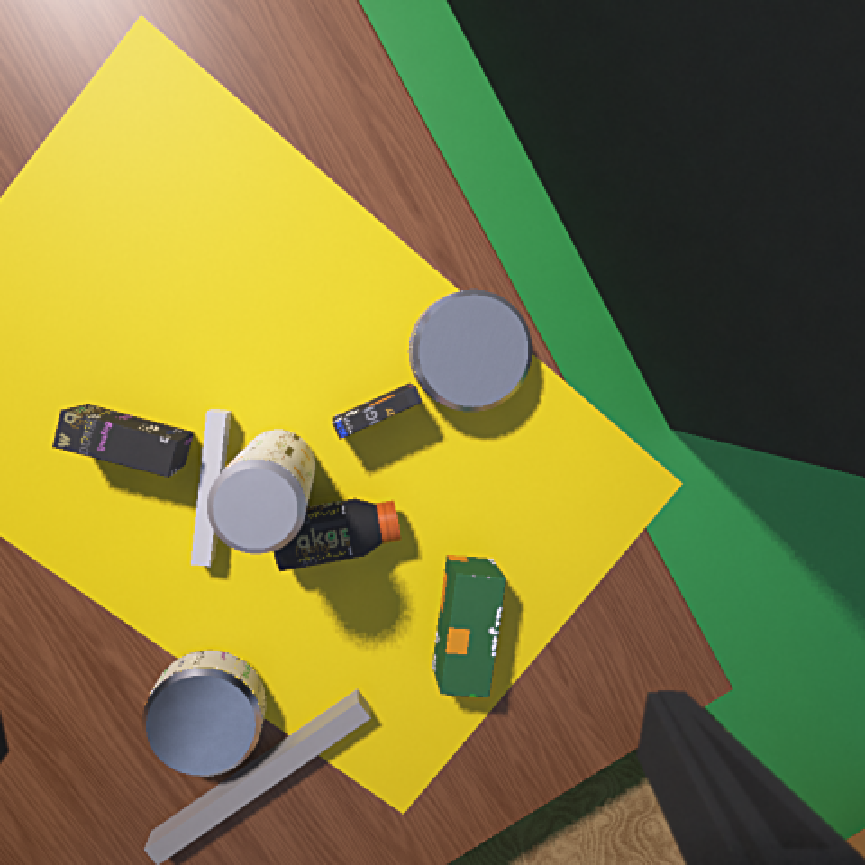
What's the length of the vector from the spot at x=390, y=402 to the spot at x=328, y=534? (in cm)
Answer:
~10.1 cm
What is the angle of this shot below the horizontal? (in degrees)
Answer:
~79 deg
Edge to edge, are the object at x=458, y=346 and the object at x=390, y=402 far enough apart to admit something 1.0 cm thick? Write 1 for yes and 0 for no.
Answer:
0
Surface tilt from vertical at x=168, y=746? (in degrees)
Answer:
~90 deg
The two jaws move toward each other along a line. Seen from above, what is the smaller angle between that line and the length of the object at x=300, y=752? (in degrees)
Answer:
~35 deg
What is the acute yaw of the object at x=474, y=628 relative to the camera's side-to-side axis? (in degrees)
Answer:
~83 deg
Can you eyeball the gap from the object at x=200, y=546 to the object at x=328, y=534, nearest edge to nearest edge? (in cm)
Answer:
~3.9 cm
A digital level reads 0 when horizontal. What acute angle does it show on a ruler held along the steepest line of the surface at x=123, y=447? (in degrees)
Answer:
~0 deg
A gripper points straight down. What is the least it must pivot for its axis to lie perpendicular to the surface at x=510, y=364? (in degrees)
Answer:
~0 deg
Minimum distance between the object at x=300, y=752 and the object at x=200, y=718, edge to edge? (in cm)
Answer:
~1.8 cm
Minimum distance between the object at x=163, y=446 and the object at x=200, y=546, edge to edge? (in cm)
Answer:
~1.1 cm
